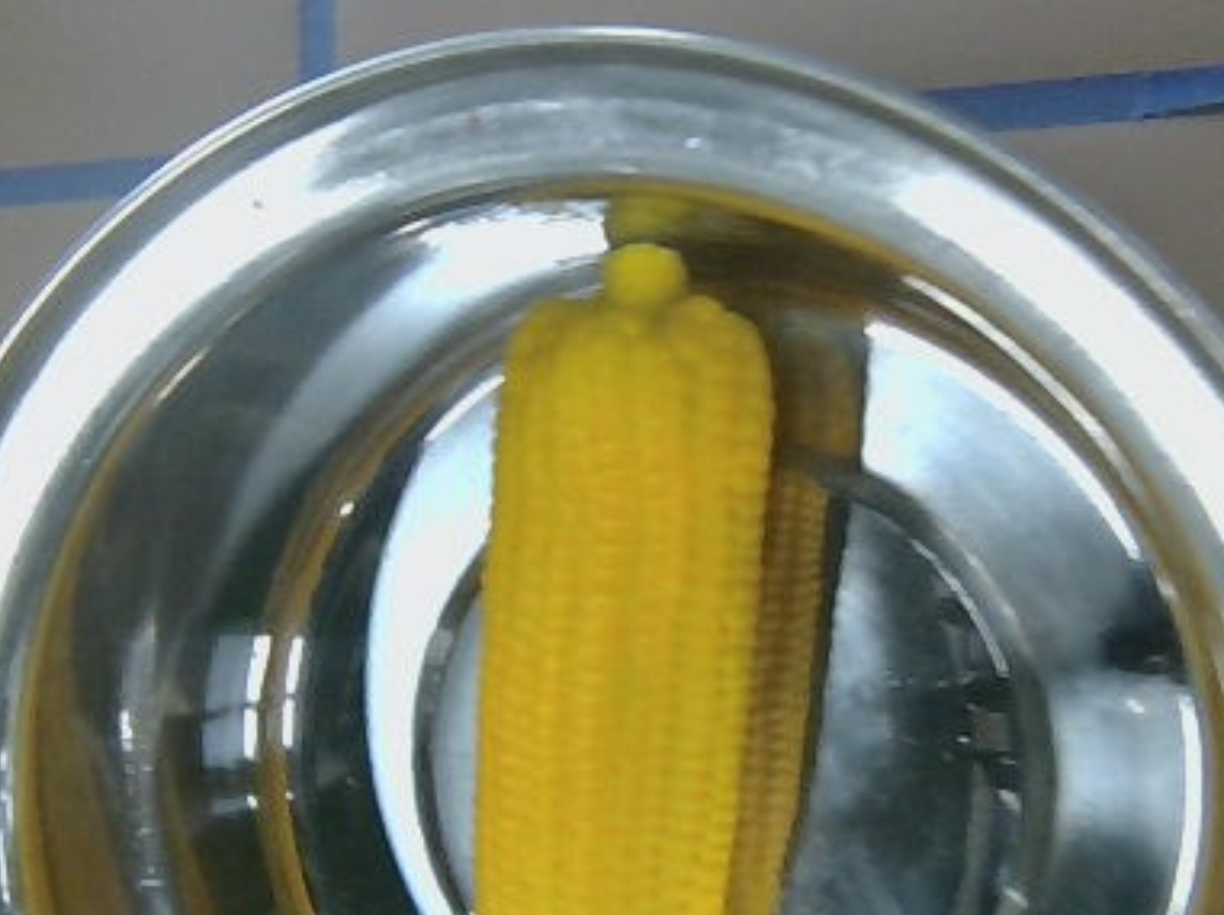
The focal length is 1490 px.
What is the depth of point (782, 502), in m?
0.277
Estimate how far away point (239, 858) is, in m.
0.290
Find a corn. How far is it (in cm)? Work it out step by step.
Position in the image: (631, 454)
Endpoints: (479, 747), (745, 769)
Span in the image = sqrt((745 - 479)**2 + (769 - 747)**2) = 267 px
True span ~ 4.8 cm
Distance from the camera = focal length * true span / span in the image = 1490 * 4.8 / 267 = 26.8 cm
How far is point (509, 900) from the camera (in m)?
0.266
